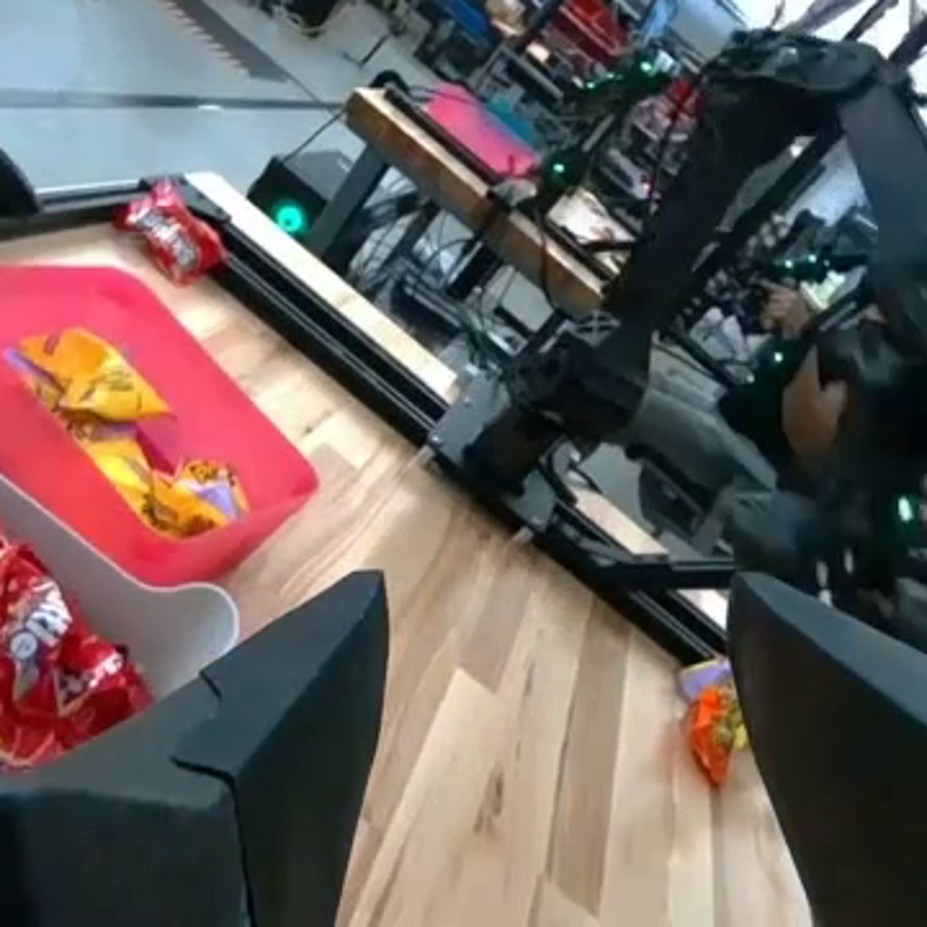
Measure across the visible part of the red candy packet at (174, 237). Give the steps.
Physical span ≈ 7.4 cm
Opposite edges: (138, 199), (205, 270)
Apparent span = sqrt((205 - 138)^2 + (270 - 199)^2) = 98 px
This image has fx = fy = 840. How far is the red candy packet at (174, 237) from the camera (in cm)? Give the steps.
Distance = focal length * physical span / apparent span = 840 * 7.4 / 98 = 63.4 cm
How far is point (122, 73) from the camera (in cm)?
316.6
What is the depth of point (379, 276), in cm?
271.0
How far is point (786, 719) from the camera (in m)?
0.090
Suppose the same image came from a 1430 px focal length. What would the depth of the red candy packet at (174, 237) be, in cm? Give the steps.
Distance = focal length * physical span / apparent span = 1430 * 7.4 / 98 = 108.0 cm
